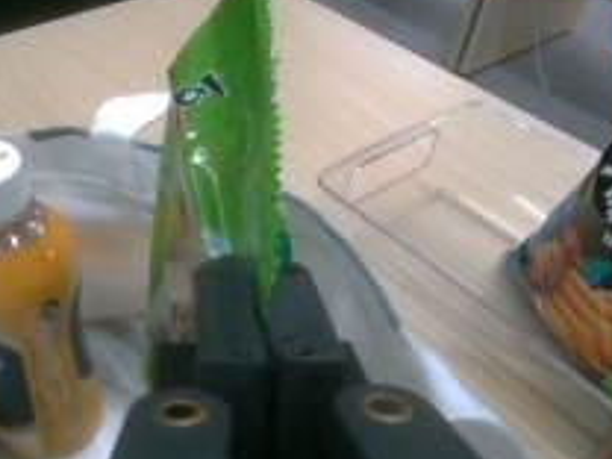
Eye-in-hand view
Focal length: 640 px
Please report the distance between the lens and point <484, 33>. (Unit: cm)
~187.0 centimetres
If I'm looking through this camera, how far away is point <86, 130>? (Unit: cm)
~27.8 centimetres
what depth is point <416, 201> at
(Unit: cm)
~49.6 centimetres
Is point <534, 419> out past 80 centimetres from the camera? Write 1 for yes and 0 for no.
0
